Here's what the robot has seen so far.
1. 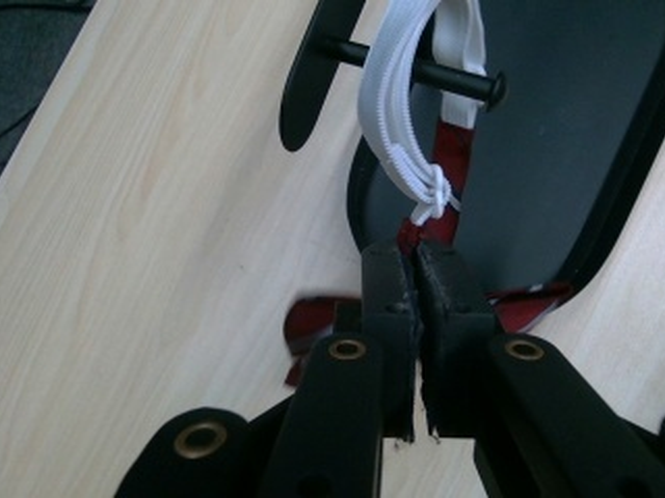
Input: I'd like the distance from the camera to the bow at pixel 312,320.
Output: Maybe 28.6 centimetres.
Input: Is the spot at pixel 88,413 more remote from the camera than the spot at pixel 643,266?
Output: yes
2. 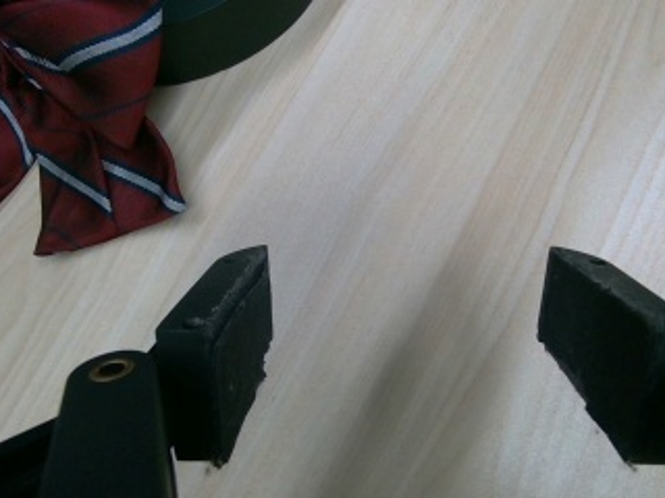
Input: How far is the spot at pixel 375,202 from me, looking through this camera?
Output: The spot at pixel 375,202 sits about 16.5 centimetres away.
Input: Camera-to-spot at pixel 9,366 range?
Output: Roughly 17.5 centimetres.
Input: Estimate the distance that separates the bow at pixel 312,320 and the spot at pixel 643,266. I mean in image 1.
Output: About 20.1 centimetres.
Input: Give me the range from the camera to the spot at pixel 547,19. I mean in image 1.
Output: I'd say 27.5 centimetres.
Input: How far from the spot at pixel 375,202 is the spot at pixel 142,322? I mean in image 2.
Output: Looks like 9.6 centimetres.
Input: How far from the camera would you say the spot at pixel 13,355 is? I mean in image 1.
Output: That's 33.9 centimetres.
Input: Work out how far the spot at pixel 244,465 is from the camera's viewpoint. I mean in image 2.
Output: Somewhere near 15.2 centimetres.
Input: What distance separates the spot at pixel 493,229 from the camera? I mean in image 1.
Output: The spot at pixel 493,229 sits about 26.9 centimetres away.
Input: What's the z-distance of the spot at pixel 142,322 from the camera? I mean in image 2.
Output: 17.0 centimetres or so.
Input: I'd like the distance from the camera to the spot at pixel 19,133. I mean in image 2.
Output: Roughly 19.2 centimetres from the viewpoint.
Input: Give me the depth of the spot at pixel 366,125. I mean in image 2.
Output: Approximately 17.3 centimetres.
